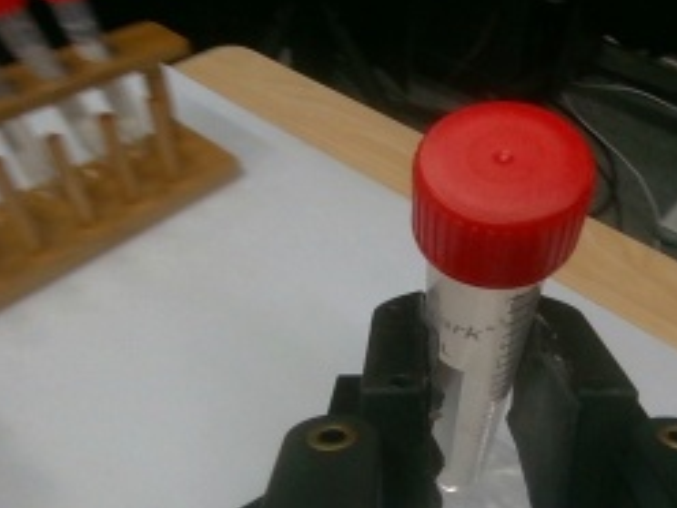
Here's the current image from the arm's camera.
Of the two, the cap at pixel (506, 165) and the red-capped test tube at pixel (80, 28), which one is farther back?
A) the red-capped test tube B) the cap
A) the red-capped test tube
What's the cap at pixel (506, 165)'s width?
A) 0.016 m B) 0.062 m C) 0.031 m
A) 0.016 m
Give the 3D distance separating the cap at pixel (506, 165) and the red-capped test tube at pixel (80, 28).
A) 0.495 m B) 0.351 m
B) 0.351 m
